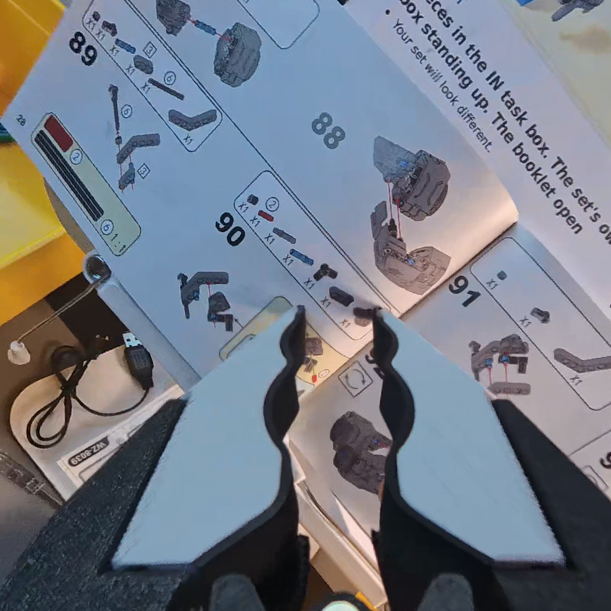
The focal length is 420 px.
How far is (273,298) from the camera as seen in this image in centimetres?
15.9

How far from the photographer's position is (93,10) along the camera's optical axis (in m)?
0.183

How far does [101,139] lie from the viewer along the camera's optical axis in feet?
0.600

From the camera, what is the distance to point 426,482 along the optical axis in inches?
2.75

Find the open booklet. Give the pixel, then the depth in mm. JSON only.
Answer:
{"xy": [278, 113], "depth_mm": 157}

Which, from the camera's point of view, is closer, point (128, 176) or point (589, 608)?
point (589, 608)

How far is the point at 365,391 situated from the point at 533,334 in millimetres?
67

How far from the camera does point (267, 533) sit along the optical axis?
65 millimetres

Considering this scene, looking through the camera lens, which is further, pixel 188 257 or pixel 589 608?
pixel 188 257

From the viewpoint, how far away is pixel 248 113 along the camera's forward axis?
0.530 ft

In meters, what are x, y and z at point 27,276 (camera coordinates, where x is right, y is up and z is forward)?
(-0.163, 0.014, 0.273)

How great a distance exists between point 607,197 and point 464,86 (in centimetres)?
6.4

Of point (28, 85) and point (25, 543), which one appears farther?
point (25, 543)

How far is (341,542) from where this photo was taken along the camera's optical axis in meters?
0.163

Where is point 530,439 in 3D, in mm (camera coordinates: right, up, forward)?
(45, -27, 77)

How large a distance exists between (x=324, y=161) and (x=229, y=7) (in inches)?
2.57

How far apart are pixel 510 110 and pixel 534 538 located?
0.467ft

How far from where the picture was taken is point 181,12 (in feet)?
0.561
